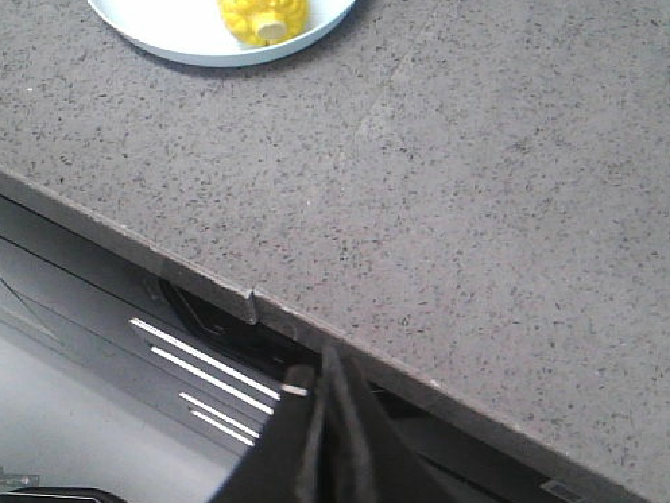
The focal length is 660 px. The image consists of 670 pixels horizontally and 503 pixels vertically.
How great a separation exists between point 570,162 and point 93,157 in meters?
0.258

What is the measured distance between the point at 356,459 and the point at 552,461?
9.83 inches

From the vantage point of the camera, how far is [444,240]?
33.9 cm

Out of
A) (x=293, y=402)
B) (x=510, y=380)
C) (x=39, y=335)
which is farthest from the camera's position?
(x=39, y=335)

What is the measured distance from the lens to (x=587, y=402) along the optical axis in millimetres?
304

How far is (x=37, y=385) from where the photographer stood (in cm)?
118.3

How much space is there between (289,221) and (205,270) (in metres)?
0.049

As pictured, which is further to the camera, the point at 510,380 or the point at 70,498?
the point at 70,498

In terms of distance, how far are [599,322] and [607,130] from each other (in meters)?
0.117

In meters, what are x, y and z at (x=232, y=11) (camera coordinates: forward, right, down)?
(0.362, -0.057, -0.132)

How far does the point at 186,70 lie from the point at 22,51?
0.324ft

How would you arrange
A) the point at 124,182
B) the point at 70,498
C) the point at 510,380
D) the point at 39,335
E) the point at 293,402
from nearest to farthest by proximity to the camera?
the point at 293,402
the point at 510,380
the point at 124,182
the point at 70,498
the point at 39,335

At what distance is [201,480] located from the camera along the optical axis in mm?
1120

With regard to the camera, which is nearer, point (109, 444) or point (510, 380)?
point (510, 380)

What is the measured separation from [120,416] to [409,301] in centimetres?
96.9

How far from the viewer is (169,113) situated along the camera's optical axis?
370mm

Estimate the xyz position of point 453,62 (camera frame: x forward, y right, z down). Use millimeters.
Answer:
(395, 70, -112)

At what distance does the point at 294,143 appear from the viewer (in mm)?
363

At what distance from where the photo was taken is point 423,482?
0.078 m

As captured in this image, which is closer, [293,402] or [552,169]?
[293,402]

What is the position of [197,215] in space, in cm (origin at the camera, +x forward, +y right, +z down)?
(34.0, -7.1, -1.9)

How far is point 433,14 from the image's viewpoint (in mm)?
412

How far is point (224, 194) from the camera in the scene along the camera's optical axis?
0.347 meters
